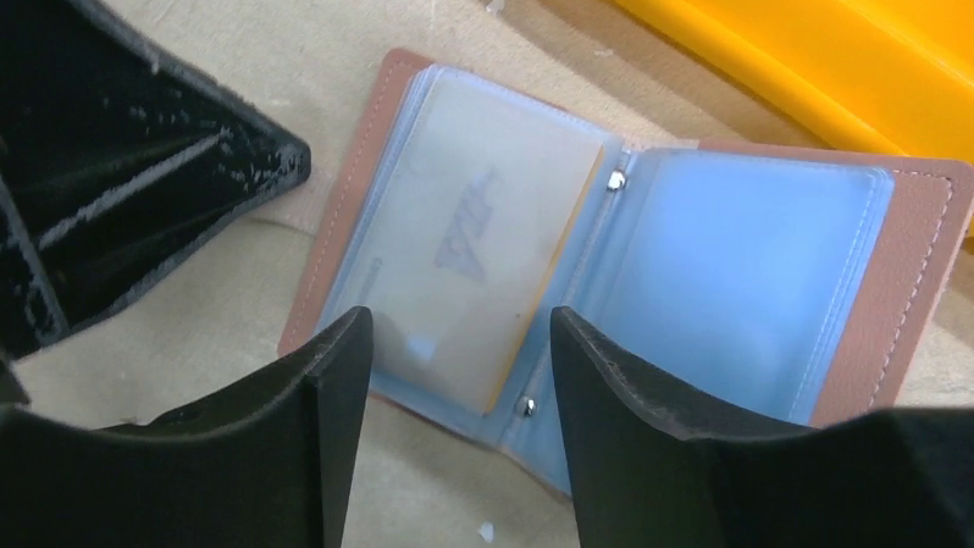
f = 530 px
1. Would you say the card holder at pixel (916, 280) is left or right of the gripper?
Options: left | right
right
